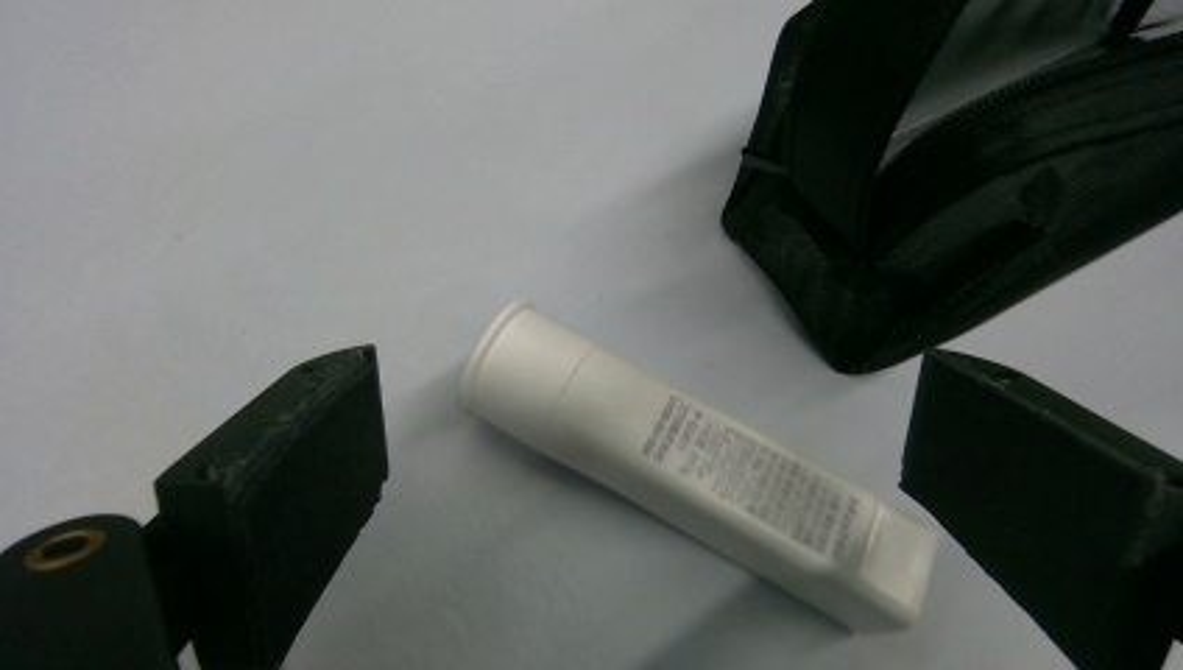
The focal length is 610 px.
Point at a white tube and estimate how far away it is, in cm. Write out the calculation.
Pixel: (698, 475)
Edge pixels: (478, 346), (923, 596)
Apparent size = √((923 - 478)² + (596 - 346)²) = 510 px
Physical size ≈ 9.1 cm
Depth = focal length · physical size / apparent size = 610 · 9.1 / 510 = 10.9 cm
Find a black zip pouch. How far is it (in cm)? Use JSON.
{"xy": [950, 182], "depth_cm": 10.0}
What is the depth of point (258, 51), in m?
0.196
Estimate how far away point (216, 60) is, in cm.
19.3
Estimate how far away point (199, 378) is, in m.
0.136
